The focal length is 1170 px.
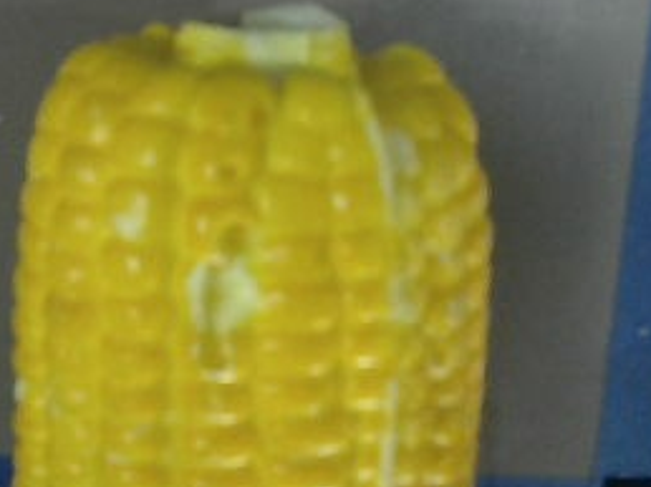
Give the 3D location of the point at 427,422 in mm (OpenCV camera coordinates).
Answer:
(11, 19, 129)

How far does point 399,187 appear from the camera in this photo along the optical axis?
0.406 ft

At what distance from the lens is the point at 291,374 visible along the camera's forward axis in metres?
0.12

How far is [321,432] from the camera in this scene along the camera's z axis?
124 millimetres

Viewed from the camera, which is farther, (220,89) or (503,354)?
(503,354)

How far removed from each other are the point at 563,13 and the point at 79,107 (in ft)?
0.24

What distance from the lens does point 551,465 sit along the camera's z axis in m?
0.18

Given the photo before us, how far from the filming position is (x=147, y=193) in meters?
0.12

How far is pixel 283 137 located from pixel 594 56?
6.2cm

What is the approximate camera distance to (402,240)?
4.86 inches

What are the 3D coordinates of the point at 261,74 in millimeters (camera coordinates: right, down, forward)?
(-7, -18, 125)

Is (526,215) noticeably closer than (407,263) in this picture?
No

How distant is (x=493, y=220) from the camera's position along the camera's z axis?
169mm

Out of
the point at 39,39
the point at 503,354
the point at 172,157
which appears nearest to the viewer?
the point at 172,157

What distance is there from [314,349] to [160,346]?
16 mm

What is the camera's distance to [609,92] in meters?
0.17

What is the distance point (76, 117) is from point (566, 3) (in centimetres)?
7.4

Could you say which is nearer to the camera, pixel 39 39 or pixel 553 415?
pixel 39 39

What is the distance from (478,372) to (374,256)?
2.4 centimetres

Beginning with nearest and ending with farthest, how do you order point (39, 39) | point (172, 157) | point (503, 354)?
1. point (172, 157)
2. point (39, 39)
3. point (503, 354)

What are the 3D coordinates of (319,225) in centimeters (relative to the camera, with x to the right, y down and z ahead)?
(-0.1, -0.2, 12.0)

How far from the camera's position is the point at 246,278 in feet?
0.39

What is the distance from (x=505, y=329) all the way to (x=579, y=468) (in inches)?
0.96
